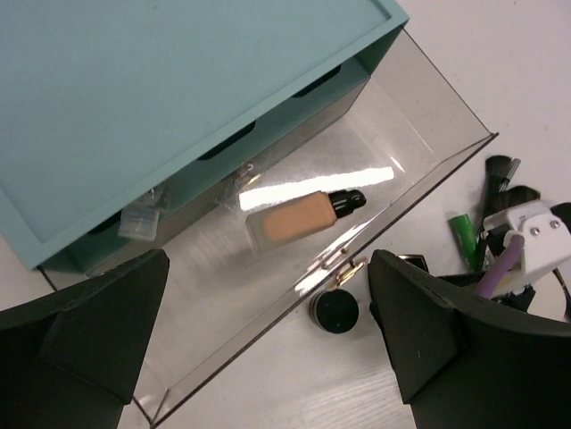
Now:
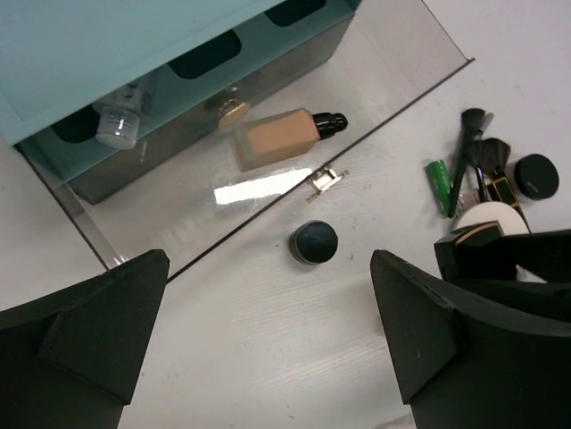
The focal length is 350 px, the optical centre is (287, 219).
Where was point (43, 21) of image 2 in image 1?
[62, 138]
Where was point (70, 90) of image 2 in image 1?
[87, 207]
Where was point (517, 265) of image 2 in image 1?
hidden
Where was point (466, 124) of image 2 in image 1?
[490, 172]
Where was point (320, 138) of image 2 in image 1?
[338, 218]
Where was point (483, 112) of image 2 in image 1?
[508, 159]
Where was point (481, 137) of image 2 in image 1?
[507, 186]
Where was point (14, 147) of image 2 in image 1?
[35, 268]
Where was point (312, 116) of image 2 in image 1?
[328, 196]
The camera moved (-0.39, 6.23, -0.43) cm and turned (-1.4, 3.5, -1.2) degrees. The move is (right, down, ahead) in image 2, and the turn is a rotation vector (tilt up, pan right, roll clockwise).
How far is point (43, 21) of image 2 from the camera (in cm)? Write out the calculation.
Match in image 1: (62, 138)
Lens distortion: small
Without the rotation = (62, 138) rotated by (1.4, -3.5, 1.2) degrees = (31, 120)
Parallax in y = 120 − 21 = 99 px
Pixels from centre = 120 − 219 = -99 px
Depth = (focal length × move down − pixels from centre × move ahead) ÷ parallax = (350 × 6.23 − (-99) × (-0.43)) ÷ 99 = (2180.5 − 42.57) ÷ 99 = 2137.93 ÷ 99 = 21.6 cm
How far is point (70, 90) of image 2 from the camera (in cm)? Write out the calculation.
Match in image 1: (87, 207)
Lens distortion: small
Without the rotation = (87, 207) rotated by (1.4, -3.5, 1.2) degrees = (58, 193)
Parallax in y = 193 − 90 = 103 px
Pixels from centre = 193 − 219 = -26 px
Depth = (focal length × move down − pixels from centre × move ahead) ÷ parallax = (350 × 6.23 − (-26) × (-0.43)) ÷ 103 = (2180.5 − 11.18) ÷ 103 = 2169.32 ÷ 103 = 21.1 cm
